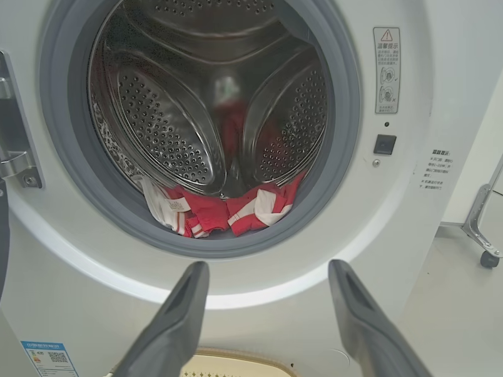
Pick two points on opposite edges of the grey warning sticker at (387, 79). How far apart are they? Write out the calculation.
Physical size ≈ 7.8 cm
Edge pixels: (386, 26), (388, 113)
Size in the image = sqrt((388 - 386)^2 + (113 - 26)^2) = 87 px
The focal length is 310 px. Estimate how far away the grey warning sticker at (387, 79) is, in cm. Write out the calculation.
Depth = focal length * physical size / size in the image = 310 * 7.8 / 87 = 27.8 cm
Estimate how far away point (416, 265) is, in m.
0.39
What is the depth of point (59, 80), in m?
0.28
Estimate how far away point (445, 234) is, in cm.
108.9
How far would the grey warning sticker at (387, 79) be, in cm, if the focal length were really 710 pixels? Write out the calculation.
Depth = focal length * physical size / size in the image = 710 * 7.8 / 87 = 63.7 cm
